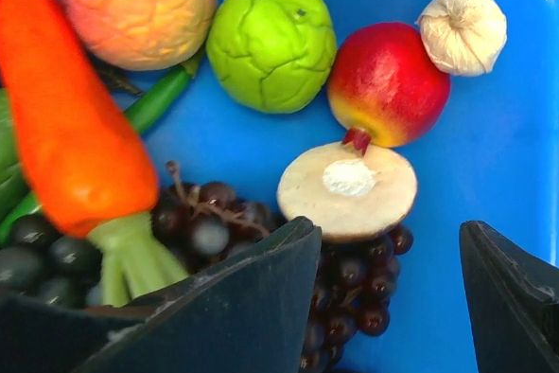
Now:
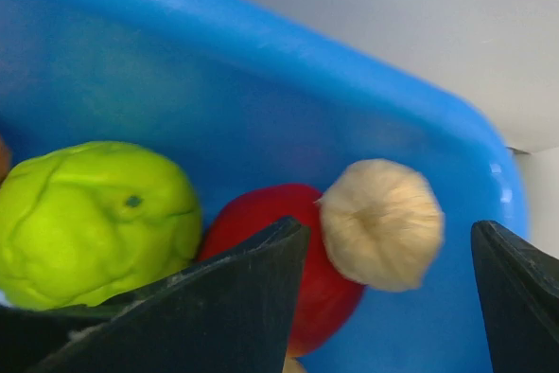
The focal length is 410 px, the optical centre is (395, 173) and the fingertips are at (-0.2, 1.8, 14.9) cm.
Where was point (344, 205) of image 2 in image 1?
[437, 13]
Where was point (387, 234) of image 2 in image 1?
[468, 26]
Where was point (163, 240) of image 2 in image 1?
[320, 39]
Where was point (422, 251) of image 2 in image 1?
[493, 38]
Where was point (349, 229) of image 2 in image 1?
[441, 29]
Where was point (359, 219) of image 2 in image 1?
[448, 21]
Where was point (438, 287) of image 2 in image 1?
[504, 74]
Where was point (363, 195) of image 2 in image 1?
[450, 3]
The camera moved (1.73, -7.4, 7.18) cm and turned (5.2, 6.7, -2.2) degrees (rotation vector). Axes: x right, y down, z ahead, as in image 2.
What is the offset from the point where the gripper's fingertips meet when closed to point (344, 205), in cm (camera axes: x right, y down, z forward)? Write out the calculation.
Match in image 1: (437, 13)
Lens distortion: small
Without the rotation = (437, 13) rotated by (-5.2, -6.7, 2.2) degrees = (394, 56)
Disparity in y = 56 - 205 = -149 px
Pixels from centre = 56 - 173 = -117 px
Depth = (focal length * move down - pixels from centre * move ahead) / disparity = (410 * (-7.4) - (-117) * 7.18) / (-149) = (-3034 - (-840.06)) / (-149) = -2193.94 / (-149) = 14.7 cm
Right of the camera = (x - centre x) * depth / focal length = (344 - 395) * 14.7 / 410 = -1.8 cm
Down from the camera = (y - centre y) * depth / focal length = (205 - 173) * 14.7 / 410 = 1.1 cm
Offset = (right, down, depth) - fingertips = (-1.8, 1.1, 14.7) - (-0.2, 1.8, 14.9) = (-1.6, -0.7, -0.2) cm
Between the fingers? yes
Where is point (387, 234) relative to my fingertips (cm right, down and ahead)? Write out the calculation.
Match in image 1: (468, 26)
Lens distortion: small
Without the rotation = (468, 26) rotated by (-5.2, -6.7, 2.2) degrees = (423, 70)
Disparity in y = 70 - 234 = -164 px
Pixels from centre = 70 - 173 = -103 px
Depth = (focal length * move down - pixels from centre * move ahead) / disparity = (410 * (-7.4) - (-103) * 7.18) / (-164) = (-3034 - (-739.54)) / (-164) = -2294.46 / (-164) = 14.0 cm
Right of the camera = (x - centre x) * depth / focal length = (387 - 395) * 14.0 / 410 = -0.3 cm
Down from the camera = (y - centre y) * depth / focal length = (234 - 173) * 14.0 / 410 = 2.1 cm
Offset = (right, down, depth) - fingertips = (-0.3, 2.1, 14.0) - (-0.2, 1.8, 14.9) = (-0.1, 0.3, -0.9) cm
Between the fingers? yes
